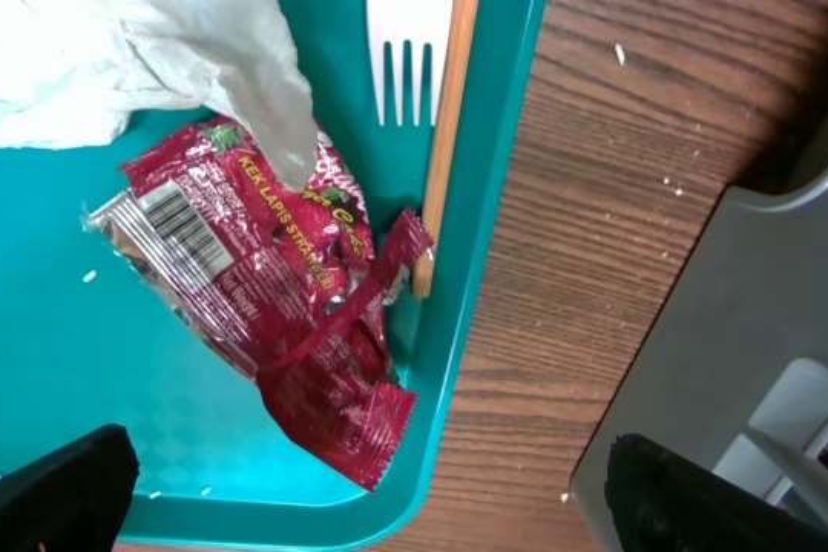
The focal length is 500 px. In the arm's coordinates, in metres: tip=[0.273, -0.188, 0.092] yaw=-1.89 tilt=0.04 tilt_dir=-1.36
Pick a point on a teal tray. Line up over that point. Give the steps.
Teal tray: at (31, 354)
Where the gripper would land: (362, 283)
Error right in the picture: about -0.133 m
Error up in the picture: about -0.042 m
Picture right, in the arm's axes = (cos(yaw), sin(yaw)) = (cos(-1.89), sin(-1.89)) = (-0.314, -0.949)
Picture up, in the arm's axes = (-sin(yaw), cos(yaw)) = (0.949, -0.314)
Move = error right * picture right + error up * picture up = -0.133 * (-0.314, -0.949) + (-0.042) * (0.949, -0.314) = (0.002, 0.139) m
New position = tip + move = (0.273, -0.188) + (0.002, 0.139) = (0.275, -0.049) m
Distance to move = sqrt(0.002^2 + 0.139^2) = 0.139 m
Lined up already (within 0.02 m)? 0.139 >= 0.02, so no
